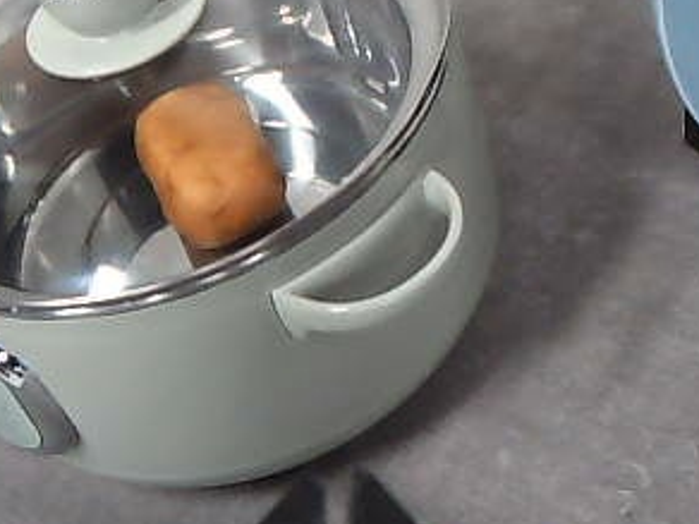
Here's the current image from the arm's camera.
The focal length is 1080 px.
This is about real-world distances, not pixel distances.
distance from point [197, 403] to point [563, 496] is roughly 144 mm
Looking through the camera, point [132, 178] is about 499 mm away.
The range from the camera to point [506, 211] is 510 mm.
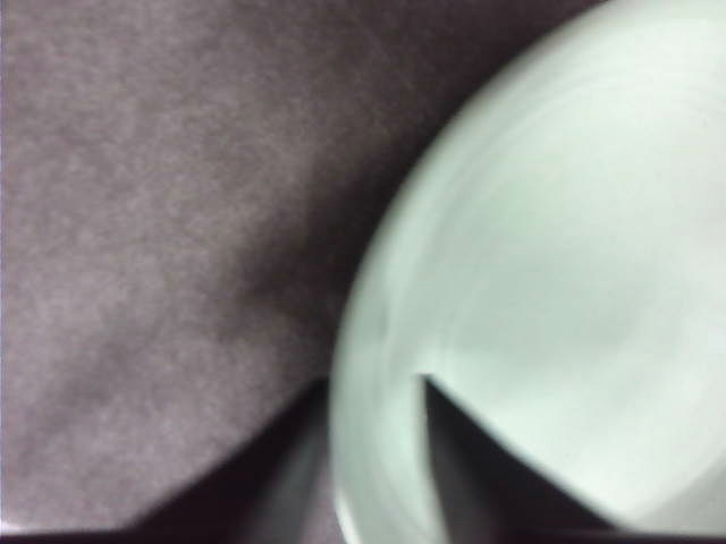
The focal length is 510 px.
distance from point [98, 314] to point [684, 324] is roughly 163 mm
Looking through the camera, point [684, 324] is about 159 mm away.
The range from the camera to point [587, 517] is 71 mm.
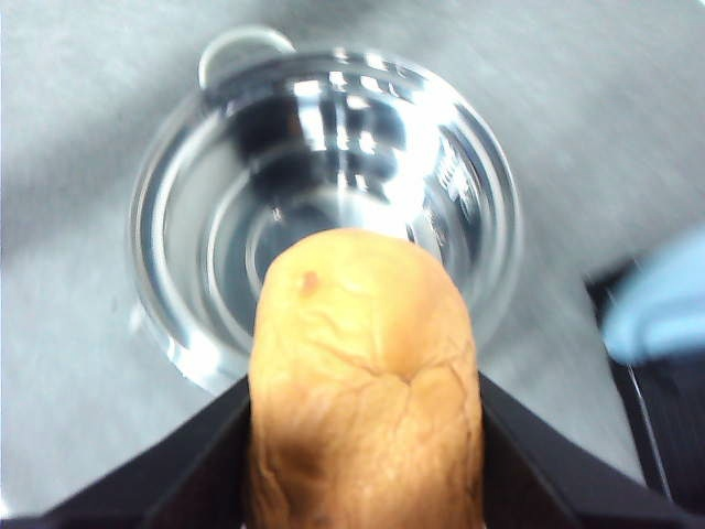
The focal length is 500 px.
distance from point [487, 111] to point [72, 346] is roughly 416 mm
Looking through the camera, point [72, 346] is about 410 mm away.
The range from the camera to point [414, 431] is 87 mm.
